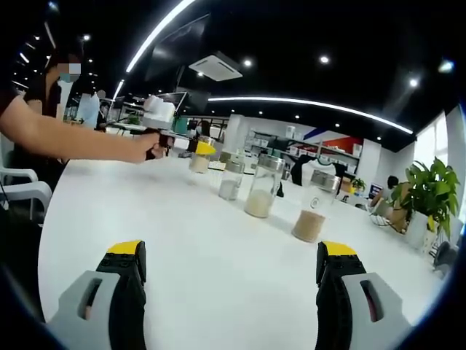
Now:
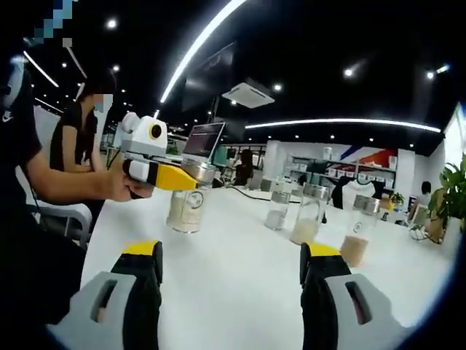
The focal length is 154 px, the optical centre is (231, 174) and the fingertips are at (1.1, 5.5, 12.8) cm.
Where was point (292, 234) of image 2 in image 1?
[246, 205]
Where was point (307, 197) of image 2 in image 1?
[262, 168]
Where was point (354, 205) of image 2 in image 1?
[311, 180]
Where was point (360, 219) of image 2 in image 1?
[317, 194]
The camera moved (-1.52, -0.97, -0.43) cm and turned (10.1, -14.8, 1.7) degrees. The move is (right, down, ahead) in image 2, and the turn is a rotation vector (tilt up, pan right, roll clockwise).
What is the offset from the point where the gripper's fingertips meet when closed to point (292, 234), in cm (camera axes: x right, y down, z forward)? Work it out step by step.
Same point in image 1: (246, 205)
Lens distortion: too large to triangulate
Depth ≈ 28.3 cm
Right of the camera ≈ 12.6 cm
Down from the camera ≈ 12.3 cm
From the fingertips = (right, down, depth) - fingertips = (12.6, 12.3, 28.3) - (1.1, 5.5, 12.8) = (11.5, 6.8, 15.5) cm
Between the fingers? no
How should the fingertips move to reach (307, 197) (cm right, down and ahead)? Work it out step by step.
Same point in image 1: (262, 168)
Lens distortion: small
With the camera's turn undone = (262, 168) rotated by (-10.1, 14.8, -1.7) degrees = (308, 194)
Parallax in y = 194 - 197 = -3 px, too small to triangulate
Depth ≈ 26.5 cm
Right of the camera ≈ 14.5 cm
Down from the camera ≈ 4.4 cm
From the fingertips = (right, down, depth) - fingertips = (14.5, 4.4, 26.5) - (1.1, 5.5, 12.8) = (13.4, -1.1, 13.7) cm
Between the fingers? no
